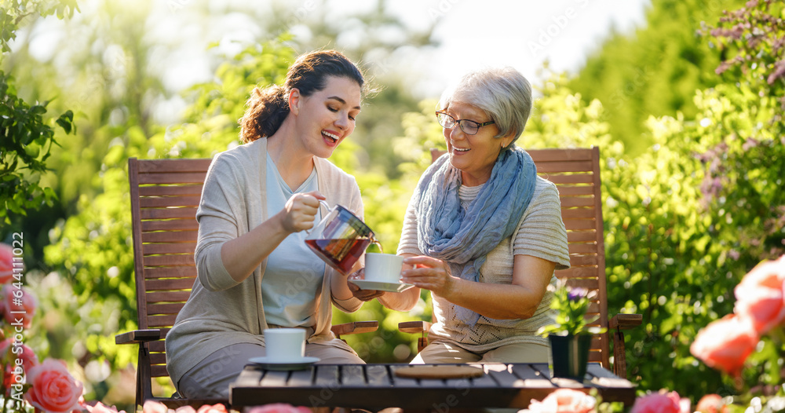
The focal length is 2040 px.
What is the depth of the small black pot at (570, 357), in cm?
436.0
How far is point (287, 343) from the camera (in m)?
4.432
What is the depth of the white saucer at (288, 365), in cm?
440.0
